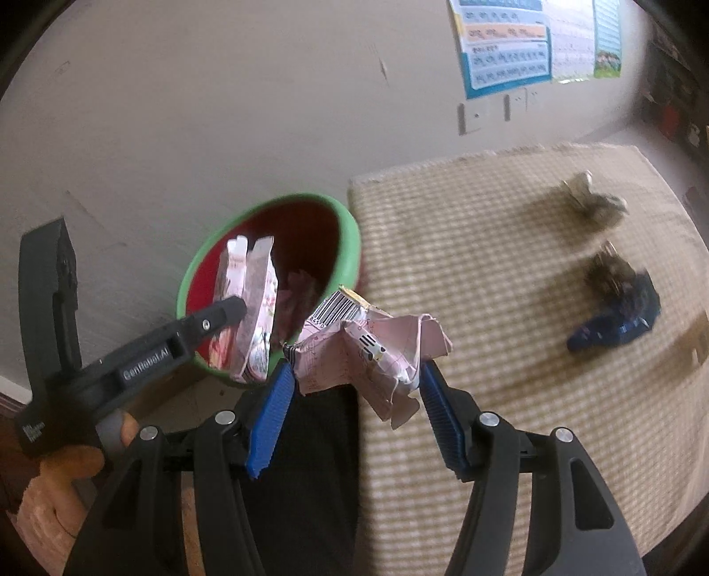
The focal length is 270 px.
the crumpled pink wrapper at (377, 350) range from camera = 4.1 inches
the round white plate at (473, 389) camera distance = round white plate not found
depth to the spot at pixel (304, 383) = 4.7 inches
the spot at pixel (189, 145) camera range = 13.3 inches
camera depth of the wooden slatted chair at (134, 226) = not found
